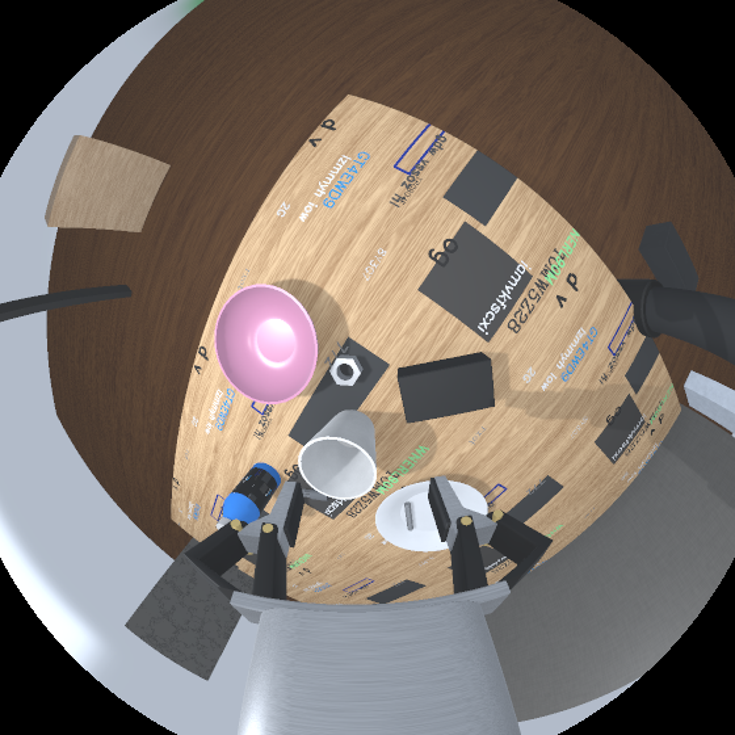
Query: Estimate the camera's range to the bowl at 265,344. Round it.
Result: approx. 31 cm
Query: Estimate the camera's range to the bottle at 251,495. Round it.
Result: approx. 31 cm
Query: Estimate the camera's range to the nut at 340,374. Round it.
Result: approx. 31 cm
Query: Estimate the camera's range to the spot at 360,382. Round it.
Result: approx. 31 cm
Query: Estimate the camera's range to the block at 446,387. Round it.
Result: approx. 26 cm
Query: Estimate the camera's range to the spot at 334,504. Round it.
Result: approx. 38 cm
Query: From this vantage point, how far off is the cup at 340,458? Round it.
Result: approx. 31 cm
